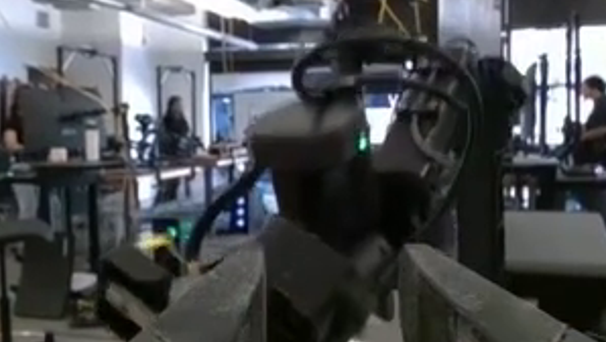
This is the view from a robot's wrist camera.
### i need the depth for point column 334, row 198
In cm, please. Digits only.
34.3

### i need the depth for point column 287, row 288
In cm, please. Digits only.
28.8

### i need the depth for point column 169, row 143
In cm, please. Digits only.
534.1

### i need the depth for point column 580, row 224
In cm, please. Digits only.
132.3

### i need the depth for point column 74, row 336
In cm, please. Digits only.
356.0

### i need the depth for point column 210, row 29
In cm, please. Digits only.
554.3

